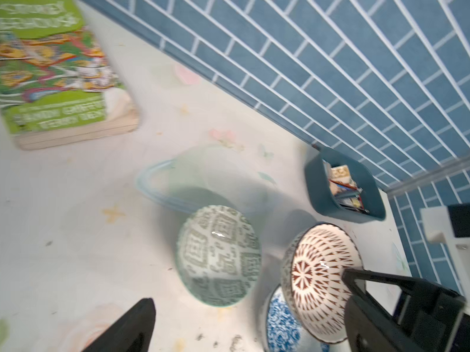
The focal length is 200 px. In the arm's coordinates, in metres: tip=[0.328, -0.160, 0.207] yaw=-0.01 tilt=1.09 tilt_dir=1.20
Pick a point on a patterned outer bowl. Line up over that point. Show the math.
Patterned outer bowl: at (218, 248)
Going straight down, the gripper lands at: (157, 304)
Error right in the image ≈ 0.058 m
Error up in the image ≈ 0.063 m
Image right, in the arm's axes = (cos(yaw), sin(yaw)) = (cos(-0.01), sin(-0.01)) = (1.000, -0.010)
Image up, in the arm's axes = (-sin(yaw), cos(yaw)) = (0.010, 1.000)
Move = error right · image right + error up · image up = 0.058 · (1.000, -0.010) + 0.063 · (0.010, 1.000) = (0.059, 0.062) m
New position = tip + move = (0.328, -0.160) + (0.059, 0.062) = (0.387, -0.098) m
Distance to move = √(0.059² + 0.062²) = 0.086 m
Lined up already (within 0.02 m)? 0.086 ≥ 0.02, so no
